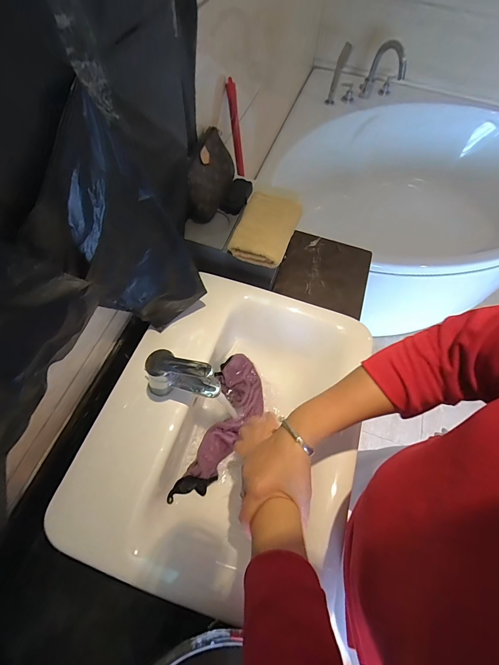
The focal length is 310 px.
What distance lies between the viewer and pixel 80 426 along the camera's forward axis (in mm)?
561

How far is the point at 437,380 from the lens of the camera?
361 millimetres

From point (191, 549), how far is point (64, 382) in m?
0.329

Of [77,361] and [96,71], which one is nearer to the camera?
[96,71]

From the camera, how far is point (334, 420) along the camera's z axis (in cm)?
38.7

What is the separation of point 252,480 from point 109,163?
408 millimetres

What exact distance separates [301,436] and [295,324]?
1.090 ft

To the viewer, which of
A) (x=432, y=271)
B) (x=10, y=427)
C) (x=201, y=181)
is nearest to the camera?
(x=10, y=427)

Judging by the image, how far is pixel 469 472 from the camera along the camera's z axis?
224mm

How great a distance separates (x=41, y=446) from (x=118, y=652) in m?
0.330

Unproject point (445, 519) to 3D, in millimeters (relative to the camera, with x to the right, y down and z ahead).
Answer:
(135, 129, 215)

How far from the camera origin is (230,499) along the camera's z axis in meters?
0.577

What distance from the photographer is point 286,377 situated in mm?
687

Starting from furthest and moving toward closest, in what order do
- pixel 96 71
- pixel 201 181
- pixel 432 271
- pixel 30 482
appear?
pixel 432 271 → pixel 201 181 → pixel 30 482 → pixel 96 71

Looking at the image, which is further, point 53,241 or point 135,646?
point 135,646

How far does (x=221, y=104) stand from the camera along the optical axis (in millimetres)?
789

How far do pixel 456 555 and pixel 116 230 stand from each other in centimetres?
46.5

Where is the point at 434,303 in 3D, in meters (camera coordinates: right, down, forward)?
(0.862, -0.134, 1.457)

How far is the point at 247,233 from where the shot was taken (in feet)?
2.163

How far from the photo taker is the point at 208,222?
731 mm

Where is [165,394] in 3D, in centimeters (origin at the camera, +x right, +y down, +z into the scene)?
(-14.8, 11.0, 55.2)

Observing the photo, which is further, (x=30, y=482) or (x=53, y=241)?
(x=30, y=482)

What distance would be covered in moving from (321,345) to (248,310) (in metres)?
0.175
